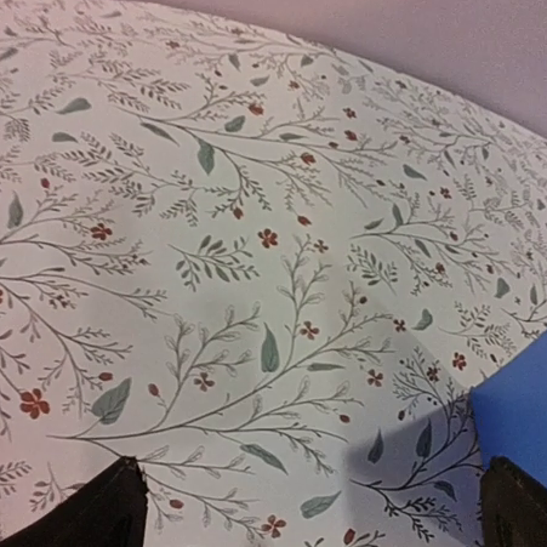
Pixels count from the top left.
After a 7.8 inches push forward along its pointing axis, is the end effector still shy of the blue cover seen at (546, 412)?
No.
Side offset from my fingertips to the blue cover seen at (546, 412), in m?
0.148 metres right.
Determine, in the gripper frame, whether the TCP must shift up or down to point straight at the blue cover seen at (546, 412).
Down.
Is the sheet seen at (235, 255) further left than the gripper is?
Yes.
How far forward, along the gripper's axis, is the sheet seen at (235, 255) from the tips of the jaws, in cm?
Approximately 21.9 centimetres.
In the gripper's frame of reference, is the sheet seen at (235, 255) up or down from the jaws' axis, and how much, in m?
0.028 metres down.
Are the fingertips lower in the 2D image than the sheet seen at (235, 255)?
Yes.
